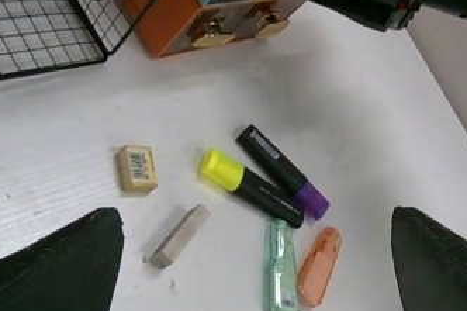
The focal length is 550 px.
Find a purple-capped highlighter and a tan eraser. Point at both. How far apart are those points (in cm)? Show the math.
Purple-capped highlighter: at (256, 144), depth ≈ 49.0 cm
Tan eraser: at (134, 158), depth ≈ 40.0 cm
Offset across the image ≈ 8.7 cm
Depth offset = 49.0 - 40.0 = 9.0 cm
Straight-line distance = sqrt(offset across the image^2 + depth offset^2) = sqrt(8.7^2 + 9.0^2) = 12.5 cm
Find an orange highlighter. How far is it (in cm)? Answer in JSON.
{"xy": [315, 273], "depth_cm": 46.4}
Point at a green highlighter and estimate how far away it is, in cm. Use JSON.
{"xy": [280, 292], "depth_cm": 43.1}
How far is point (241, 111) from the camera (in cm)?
51.4
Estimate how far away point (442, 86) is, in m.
0.82
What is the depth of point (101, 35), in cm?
44.8
